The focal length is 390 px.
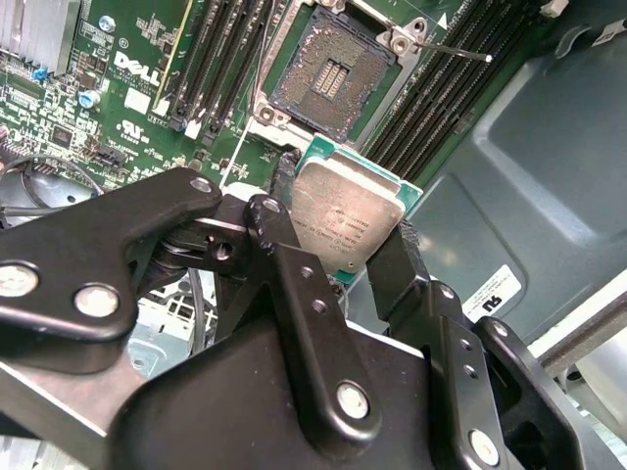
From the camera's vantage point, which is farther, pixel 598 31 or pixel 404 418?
pixel 598 31

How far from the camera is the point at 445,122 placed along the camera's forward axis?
238 millimetres

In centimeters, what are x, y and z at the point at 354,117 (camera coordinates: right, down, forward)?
(2.5, -7.0, 23.5)

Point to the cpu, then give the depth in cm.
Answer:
(345,220), 14.6 cm

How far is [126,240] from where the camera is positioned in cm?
7.6

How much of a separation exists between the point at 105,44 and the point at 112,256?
0.647 feet

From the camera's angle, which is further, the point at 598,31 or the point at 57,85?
the point at 57,85

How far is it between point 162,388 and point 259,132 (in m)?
0.187

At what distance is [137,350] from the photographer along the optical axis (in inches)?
9.04

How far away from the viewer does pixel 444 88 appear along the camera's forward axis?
224 mm

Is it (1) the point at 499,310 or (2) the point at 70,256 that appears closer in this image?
(2) the point at 70,256

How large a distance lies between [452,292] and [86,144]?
23.6 cm

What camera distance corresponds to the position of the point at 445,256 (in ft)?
0.697

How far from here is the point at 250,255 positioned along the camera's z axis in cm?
11.1

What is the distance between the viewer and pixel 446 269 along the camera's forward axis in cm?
20.6

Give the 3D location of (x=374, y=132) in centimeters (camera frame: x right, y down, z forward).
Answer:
(3.9, -6.2, 24.0)

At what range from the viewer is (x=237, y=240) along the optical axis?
0.108m

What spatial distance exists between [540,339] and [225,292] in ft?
0.344

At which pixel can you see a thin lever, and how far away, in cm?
(453,50), 17.2 cm
